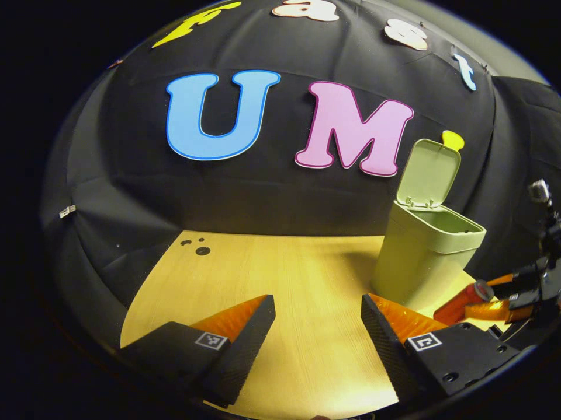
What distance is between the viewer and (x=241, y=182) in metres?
0.555

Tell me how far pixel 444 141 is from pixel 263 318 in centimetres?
81.3

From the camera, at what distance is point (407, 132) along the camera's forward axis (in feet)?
1.500

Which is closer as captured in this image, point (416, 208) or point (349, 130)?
point (416, 208)

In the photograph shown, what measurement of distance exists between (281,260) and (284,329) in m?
0.265

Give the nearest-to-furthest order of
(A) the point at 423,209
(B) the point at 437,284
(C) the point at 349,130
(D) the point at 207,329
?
(D) the point at 207,329, (B) the point at 437,284, (A) the point at 423,209, (C) the point at 349,130

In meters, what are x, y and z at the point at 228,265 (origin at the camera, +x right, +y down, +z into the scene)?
(-0.163, 0.186, 0.526)

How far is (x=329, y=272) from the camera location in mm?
506

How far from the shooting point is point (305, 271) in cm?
51.5

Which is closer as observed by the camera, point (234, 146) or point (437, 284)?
point (437, 284)

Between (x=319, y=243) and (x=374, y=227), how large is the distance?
9.22 inches

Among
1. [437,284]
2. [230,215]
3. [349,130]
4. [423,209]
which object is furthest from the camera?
[230,215]

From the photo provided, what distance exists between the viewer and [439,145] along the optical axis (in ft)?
1.023

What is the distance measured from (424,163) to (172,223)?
84.7 centimetres

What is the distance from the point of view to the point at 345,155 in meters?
0.507

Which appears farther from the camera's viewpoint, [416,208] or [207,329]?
[416,208]

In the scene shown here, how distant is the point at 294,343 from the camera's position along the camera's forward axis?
0.925 ft

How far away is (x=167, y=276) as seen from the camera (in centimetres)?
44.6

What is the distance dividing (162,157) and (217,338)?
1.910 feet

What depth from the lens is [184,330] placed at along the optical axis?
72 millimetres

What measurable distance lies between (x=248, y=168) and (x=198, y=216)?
0.911 feet

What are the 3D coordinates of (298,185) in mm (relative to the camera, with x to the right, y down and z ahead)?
(53, -86, 563)

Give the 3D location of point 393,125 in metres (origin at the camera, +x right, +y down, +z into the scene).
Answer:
(0.336, -0.311, 0.449)
